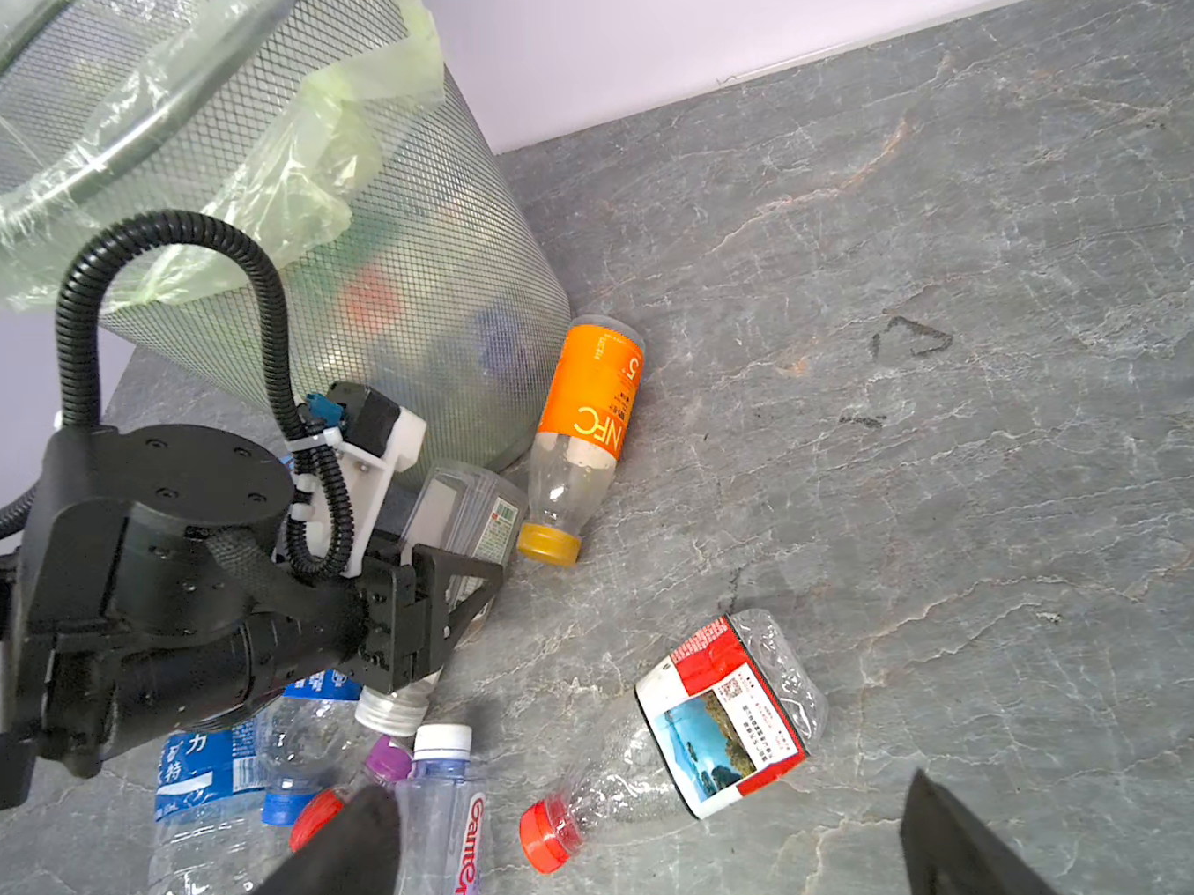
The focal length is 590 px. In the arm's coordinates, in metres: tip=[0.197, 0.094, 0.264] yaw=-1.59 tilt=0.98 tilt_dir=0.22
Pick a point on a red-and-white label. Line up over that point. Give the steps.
Red-and-white label: pixel (731, 747)
Spot straight below the gripper: (807, 807)
Offset right in the picture ≈ -0.028 m
Offset up in the picture ≈ 0.025 m
Picture right, in the arm's axes = (cos(yaw), sin(yaw)) = (cos(-1.59), sin(-1.59)) = (-0.019, -1.000)
Picture up, in the arm's axes = (-sin(yaw), cos(yaw)) = (1.000, -0.019)
Move = offset right · picture right + offset up · picture up = -0.028 · (-0.019, -1.000) + 0.025 · (1.000, -0.019) = (0.026, 0.028) m
Goal = tip + move = (0.197, 0.094) + (0.026, 0.028) = (0.223, 0.122) m
Length of the move = √(0.026² + 0.028²) = 0.038 m
Already lined up (within 0.02 m)? 0.038 ≥ 0.02, so no
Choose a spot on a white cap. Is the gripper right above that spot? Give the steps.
White cap: pixel (443, 739)
Spot straight below the gripper: (807, 807)
Offset right in the picture ≈ -0.204 m
Offset up in the picture ≈ 0.036 m
Picture right, in the arm's axes = (cos(yaw), sin(yaw)) = (cos(-1.59), sin(-1.59)) = (-0.019, -1.000)
Picture up, in the arm's axes = (-sin(yaw), cos(yaw)) = (1.000, -0.019)
Move = offset right · picture right + offset up · picture up = -0.204 · (-0.019, -1.000) + 0.036 · (1.000, -0.019) = (0.040, 0.203) m
Goal = tip + move = (0.197, 0.094) + (0.040, 0.203) = (0.237, 0.297) m
Length of the move = √(0.040² + 0.203²) = 0.207 m
Lined up (within 0.02 m)? 0.207 ≥ 0.02, so no
